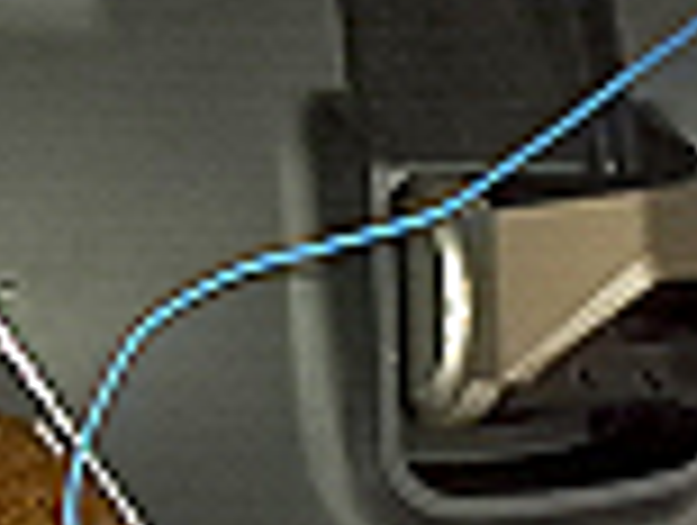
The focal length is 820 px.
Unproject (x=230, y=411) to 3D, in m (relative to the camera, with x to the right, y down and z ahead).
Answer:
(-0.059, 0.074, 0.409)

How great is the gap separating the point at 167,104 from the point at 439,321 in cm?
17.7

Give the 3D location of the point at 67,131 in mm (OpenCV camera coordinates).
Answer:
(-138, -65, 399)

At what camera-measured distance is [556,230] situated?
0.320 meters

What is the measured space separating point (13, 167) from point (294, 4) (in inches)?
6.75

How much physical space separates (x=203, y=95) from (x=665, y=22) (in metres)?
0.320

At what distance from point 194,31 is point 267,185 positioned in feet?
0.294

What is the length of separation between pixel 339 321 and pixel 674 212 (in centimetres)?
17.9

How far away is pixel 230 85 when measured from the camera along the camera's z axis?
42.7cm

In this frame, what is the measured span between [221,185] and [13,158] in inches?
3.96

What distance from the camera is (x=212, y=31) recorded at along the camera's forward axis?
0.430 m

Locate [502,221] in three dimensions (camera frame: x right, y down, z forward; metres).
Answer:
(0.063, -0.017, 0.338)

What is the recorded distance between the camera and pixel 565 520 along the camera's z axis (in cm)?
45.0

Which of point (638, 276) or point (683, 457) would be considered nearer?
point (638, 276)

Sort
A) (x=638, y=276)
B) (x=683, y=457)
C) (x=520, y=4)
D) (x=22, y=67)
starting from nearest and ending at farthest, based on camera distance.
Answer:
(x=638, y=276)
(x=22, y=67)
(x=683, y=457)
(x=520, y=4)

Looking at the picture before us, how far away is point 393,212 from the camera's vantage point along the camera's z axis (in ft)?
1.324

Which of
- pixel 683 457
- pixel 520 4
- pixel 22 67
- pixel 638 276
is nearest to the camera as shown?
pixel 638 276

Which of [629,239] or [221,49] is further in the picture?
[221,49]

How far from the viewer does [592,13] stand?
0.543m

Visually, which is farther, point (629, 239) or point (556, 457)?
point (556, 457)

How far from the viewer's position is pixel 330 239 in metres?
0.416

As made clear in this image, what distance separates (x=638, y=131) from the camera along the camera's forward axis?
1.754 feet

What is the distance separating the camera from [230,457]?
407 millimetres
